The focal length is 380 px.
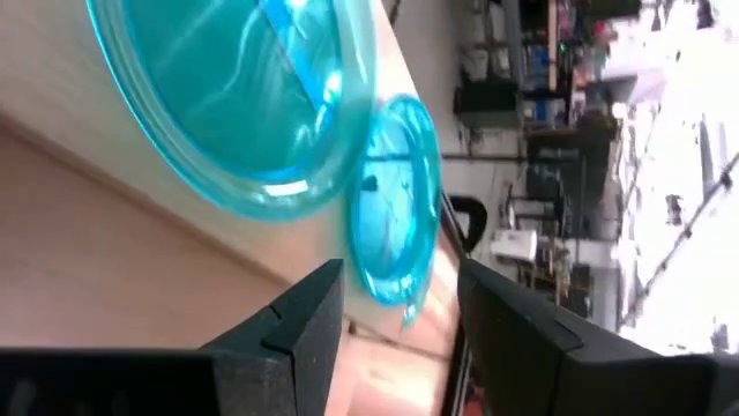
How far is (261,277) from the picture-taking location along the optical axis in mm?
243

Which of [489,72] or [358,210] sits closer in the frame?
[358,210]

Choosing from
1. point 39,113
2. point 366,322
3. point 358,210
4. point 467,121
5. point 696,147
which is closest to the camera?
point 39,113

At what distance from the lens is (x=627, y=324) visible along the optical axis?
4.678m

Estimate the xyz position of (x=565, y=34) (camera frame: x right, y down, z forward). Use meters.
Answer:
(1.786, -1.636, 3.428)

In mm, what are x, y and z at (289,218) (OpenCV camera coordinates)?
(-43, 4, 193)

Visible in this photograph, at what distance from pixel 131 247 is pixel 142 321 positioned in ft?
0.119

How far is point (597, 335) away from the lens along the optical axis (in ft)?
0.208

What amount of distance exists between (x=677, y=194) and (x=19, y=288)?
5.903 metres

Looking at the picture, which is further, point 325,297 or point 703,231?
point 703,231

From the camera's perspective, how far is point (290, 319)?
6.8 cm

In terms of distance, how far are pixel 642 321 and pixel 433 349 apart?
5282mm

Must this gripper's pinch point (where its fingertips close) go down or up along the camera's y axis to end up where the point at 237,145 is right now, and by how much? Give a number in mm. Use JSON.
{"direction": "up", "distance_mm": 47}

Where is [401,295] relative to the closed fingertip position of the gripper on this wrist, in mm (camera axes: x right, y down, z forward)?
(14, 50, 197)

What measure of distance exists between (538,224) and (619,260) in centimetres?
109.3

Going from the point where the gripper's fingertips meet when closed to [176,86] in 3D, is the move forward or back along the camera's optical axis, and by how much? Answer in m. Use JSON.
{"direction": "forward", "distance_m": 0.023}

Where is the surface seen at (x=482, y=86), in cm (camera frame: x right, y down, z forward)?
(110.0, -125.1, 373.3)

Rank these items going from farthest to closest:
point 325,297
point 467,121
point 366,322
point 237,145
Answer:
point 467,121, point 366,322, point 237,145, point 325,297

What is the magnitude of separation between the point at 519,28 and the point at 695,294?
3802mm

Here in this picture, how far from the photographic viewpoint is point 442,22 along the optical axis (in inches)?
127.78

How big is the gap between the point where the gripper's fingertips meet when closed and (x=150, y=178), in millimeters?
94

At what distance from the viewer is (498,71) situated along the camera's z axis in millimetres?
4031

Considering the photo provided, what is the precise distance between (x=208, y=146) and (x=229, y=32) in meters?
0.047

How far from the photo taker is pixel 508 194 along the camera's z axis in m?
5.952

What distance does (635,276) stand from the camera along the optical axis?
4.722 m

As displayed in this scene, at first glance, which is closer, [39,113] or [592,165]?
[39,113]

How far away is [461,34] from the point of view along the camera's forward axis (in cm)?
374.7
